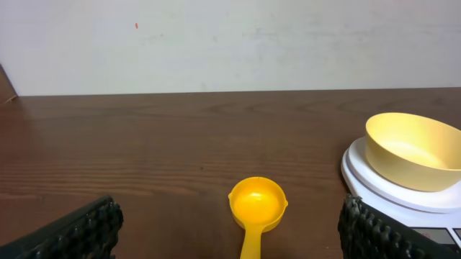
How far should the hand move laterally to line up with the pale-yellow bowl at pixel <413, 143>?
Answer:
25.6 centimetres right
How far should the hand move laterally to line up with the yellow scoop at pixel <258, 202>?
Answer:
3.3 centimetres right
How far should the hand move laterally to line up with the white scale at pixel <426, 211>?
Answer:
21.9 centimetres right
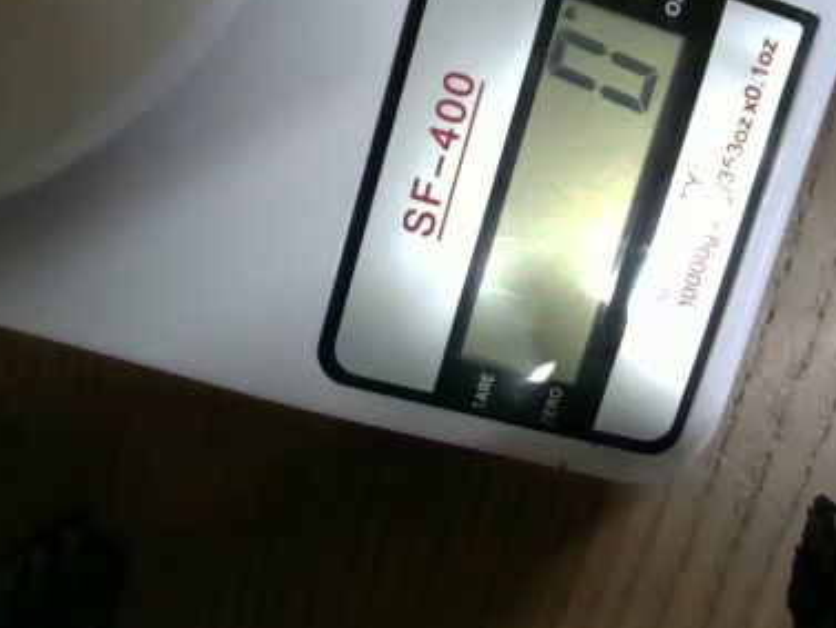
How far should the hand move laterally to line up with the scale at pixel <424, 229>?
Answer:
0.5 centimetres left
How far should the hand move laterally to line up with the display at pixel <610, 61>?
Answer:
2.1 centimetres right
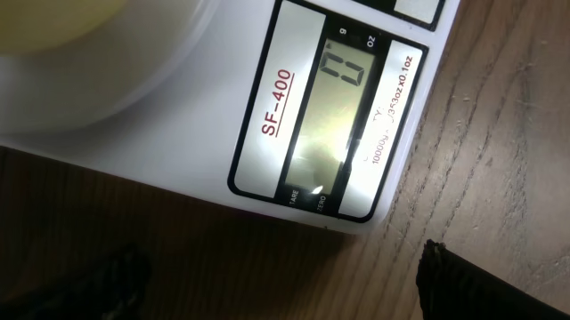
How far should the hand move laterally to line up with the pale-yellow bowl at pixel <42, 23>?
Answer:
6.5 centimetres left
How far should the hand move laterally to line up with the white scale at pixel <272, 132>?
Answer:
0.4 centimetres left
